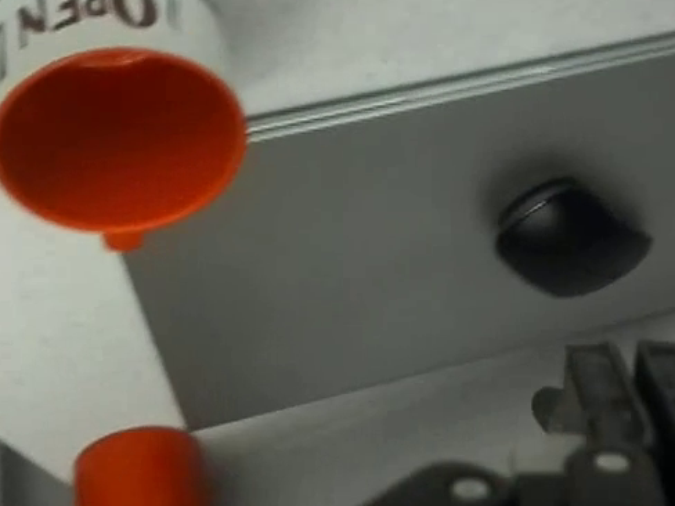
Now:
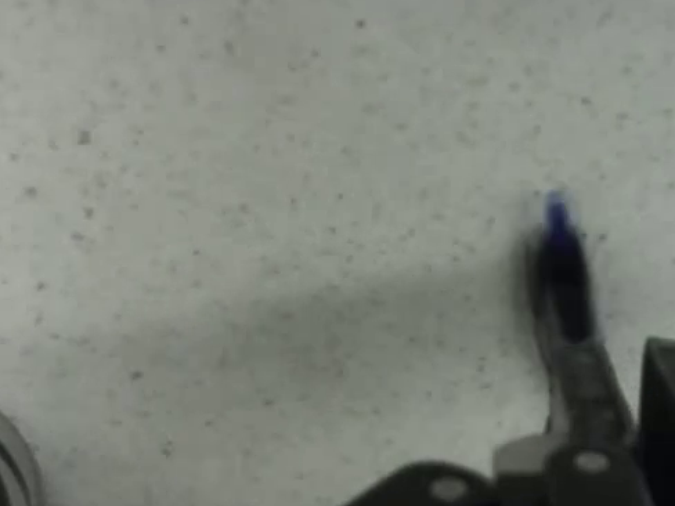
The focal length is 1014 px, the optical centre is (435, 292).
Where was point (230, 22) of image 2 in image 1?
out of view
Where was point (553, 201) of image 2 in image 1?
out of view
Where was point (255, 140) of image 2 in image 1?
out of view
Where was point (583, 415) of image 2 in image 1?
on the gripper
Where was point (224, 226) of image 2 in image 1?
out of view
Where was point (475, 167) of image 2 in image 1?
out of view
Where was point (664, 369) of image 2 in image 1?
on the gripper
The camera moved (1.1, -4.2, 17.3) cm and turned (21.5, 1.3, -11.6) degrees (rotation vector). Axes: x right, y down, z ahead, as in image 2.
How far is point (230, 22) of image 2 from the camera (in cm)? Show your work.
In image 1: out of view, so can't triangulate
Depth by eye ≈ 19.7 cm
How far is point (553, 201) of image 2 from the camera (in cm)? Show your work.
In image 1: out of view, so can't triangulate
Depth by eye ≈ 22.9 cm
